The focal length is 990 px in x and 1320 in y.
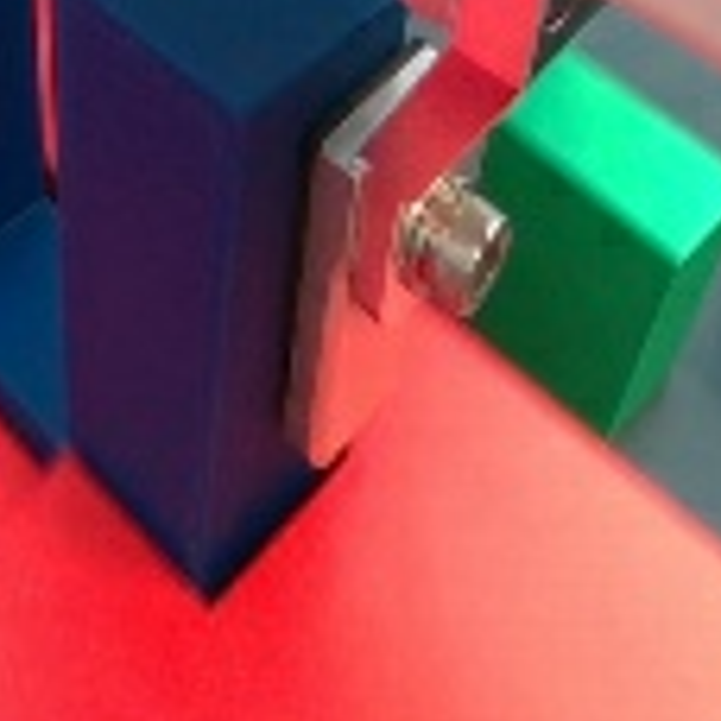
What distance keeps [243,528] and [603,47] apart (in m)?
0.242

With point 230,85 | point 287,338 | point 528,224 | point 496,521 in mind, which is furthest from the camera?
point 528,224

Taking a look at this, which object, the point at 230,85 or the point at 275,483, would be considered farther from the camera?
the point at 275,483

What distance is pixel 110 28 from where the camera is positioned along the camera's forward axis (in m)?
0.110

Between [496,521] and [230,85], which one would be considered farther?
[496,521]

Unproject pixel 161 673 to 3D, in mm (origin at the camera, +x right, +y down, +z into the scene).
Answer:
(-28, 33, 134)

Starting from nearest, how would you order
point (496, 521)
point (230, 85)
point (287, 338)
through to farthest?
point (230, 85) → point (287, 338) → point (496, 521)

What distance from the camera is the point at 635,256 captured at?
22.4cm

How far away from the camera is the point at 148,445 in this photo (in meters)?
0.138

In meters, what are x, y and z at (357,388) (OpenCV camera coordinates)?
(-0.001, 0.003, 0.137)

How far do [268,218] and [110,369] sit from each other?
0.035 metres

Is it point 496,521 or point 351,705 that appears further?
point 496,521

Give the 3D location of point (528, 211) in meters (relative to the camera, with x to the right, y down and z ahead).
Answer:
(0.037, -0.025, 0.239)

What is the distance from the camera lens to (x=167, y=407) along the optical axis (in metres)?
0.132

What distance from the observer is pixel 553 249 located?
238 mm

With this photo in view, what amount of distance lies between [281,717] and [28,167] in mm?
97

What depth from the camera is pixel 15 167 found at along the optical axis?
7.13 inches

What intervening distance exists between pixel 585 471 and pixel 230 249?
7.8cm

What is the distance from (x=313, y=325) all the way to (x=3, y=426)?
70 mm

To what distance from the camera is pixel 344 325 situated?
0.412ft

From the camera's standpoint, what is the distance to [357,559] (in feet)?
0.494

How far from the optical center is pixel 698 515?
24.2 centimetres

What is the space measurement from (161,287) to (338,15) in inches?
1.24
